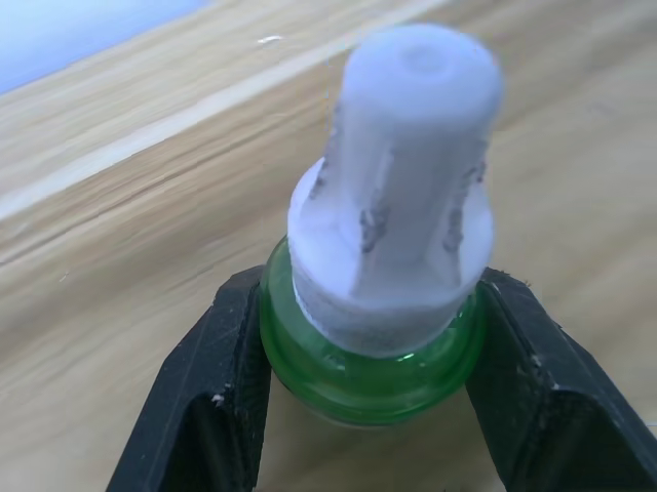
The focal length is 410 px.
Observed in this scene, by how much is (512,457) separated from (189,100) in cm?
17.6

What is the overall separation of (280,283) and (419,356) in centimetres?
2.6

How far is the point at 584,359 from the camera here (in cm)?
6.3

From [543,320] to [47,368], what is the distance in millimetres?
127

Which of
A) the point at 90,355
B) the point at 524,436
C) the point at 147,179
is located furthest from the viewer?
the point at 147,179

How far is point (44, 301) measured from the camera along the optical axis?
0.125 m

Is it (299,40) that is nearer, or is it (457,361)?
(457,361)

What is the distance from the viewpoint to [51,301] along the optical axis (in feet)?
0.409

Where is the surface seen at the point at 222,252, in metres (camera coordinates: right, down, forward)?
(-0.035, 0.003, 0.133)

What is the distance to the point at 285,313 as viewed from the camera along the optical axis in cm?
6.7

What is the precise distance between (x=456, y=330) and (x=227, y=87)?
15.7 cm

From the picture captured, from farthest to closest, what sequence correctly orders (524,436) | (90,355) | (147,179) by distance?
(147,179)
(90,355)
(524,436)

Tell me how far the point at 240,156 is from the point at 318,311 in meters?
0.113

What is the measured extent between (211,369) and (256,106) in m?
0.138

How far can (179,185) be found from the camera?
5.99 inches

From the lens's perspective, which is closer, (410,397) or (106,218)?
(410,397)

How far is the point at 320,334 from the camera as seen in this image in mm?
63

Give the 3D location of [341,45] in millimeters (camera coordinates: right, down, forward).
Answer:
(6, -94, 189)

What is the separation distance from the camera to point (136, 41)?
20.9cm

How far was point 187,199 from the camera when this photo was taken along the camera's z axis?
0.485 ft

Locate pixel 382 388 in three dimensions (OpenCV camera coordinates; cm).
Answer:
(0.9, 2.3, 6.5)

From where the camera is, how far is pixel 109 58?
0.204 meters

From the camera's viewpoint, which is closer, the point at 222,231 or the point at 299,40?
the point at 222,231
